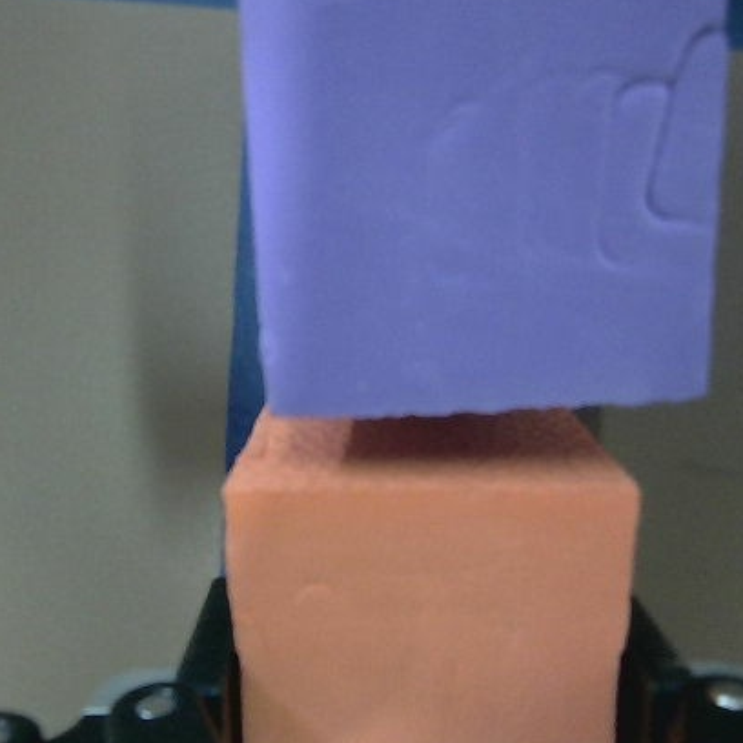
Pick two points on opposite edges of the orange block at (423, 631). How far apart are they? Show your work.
Real size ≈ 5.6 cm
Edge pixels: (234, 630), (624, 633)
Apparent size = √((624 - 234)² + (633 - 630)²) = 390 px
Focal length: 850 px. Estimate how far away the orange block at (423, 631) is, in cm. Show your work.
Distance from the camera = focal length · real size / apparent size = 850 · 5.6 / 390 = 12.2 cm
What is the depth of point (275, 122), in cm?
10.5
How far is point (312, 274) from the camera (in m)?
0.11
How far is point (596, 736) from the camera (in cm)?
12.5
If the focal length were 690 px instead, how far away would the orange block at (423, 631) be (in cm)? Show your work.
Distance from the camera = focal length · real size / apparent size = 690 · 5.6 / 390 = 9.9 cm
